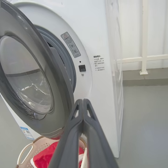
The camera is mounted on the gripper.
| measured distance the white railing at pixel (163,56) to the basket at pixel (28,149) | 44.6 inches |
| foreground pick, the white railing at pixel (163,56) vs the basket at pixel (28,149) | the basket |
| pixel (81,21) distance from pixel (135,90) | 34.1 inches |
| pixel (115,10)-pixel (135,90) closer to camera | pixel (115,10) |
| pixel (116,38)–pixel (40,159) distance | 21.4 inches |
| depth of pixel (116,38) | 16.6 inches |
